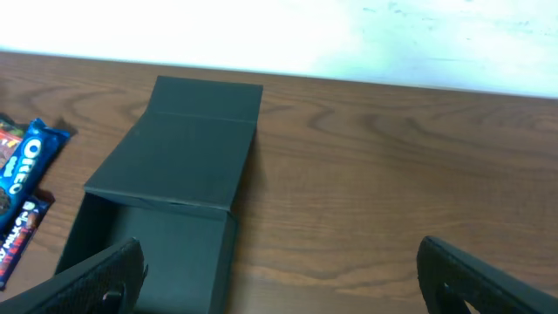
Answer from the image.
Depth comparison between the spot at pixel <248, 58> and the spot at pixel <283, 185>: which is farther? The spot at pixel <248, 58>.
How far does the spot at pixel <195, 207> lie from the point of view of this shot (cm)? Approximately 36.0 cm.
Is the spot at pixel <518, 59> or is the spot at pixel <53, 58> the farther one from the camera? The spot at pixel <53, 58>.
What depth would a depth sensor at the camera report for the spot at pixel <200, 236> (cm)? Approximately 41.9 cm.
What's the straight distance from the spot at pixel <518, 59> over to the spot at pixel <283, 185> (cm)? Approximately 41.8 cm.
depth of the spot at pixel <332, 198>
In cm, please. Approximately 43.7 cm.
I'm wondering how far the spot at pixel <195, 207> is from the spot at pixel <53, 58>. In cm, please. Approximately 47.0 cm.
